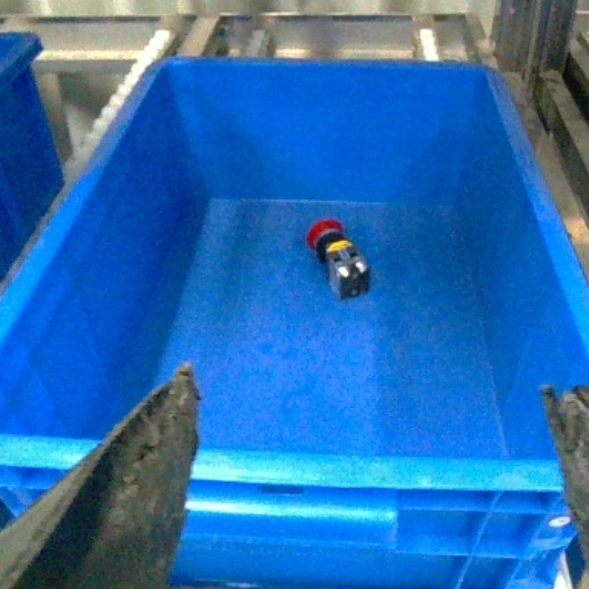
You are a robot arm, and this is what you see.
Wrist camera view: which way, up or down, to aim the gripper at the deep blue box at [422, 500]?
down
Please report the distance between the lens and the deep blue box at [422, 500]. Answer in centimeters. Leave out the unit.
27
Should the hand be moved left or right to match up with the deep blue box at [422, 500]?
right
